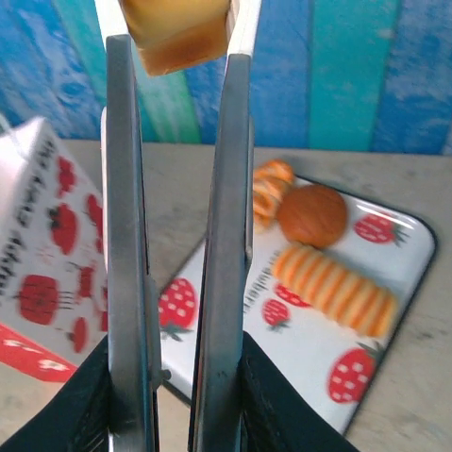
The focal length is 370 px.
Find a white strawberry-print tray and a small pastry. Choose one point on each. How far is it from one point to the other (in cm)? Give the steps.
White strawberry-print tray: pixel (329, 363), depth ≈ 41.6 cm
Small pastry: pixel (313, 211), depth ≈ 47.8 cm
Gap in the image plane ≈ 17.4 cm
Depth gap = 47.8 − 41.6 = 6.2 cm
Total distance = √(gap in the image plane² + depth gap²) = √(17.4² + 6.2²) = 18.5 cm
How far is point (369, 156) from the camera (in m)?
0.564
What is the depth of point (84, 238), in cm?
43.6
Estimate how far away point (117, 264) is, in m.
0.084
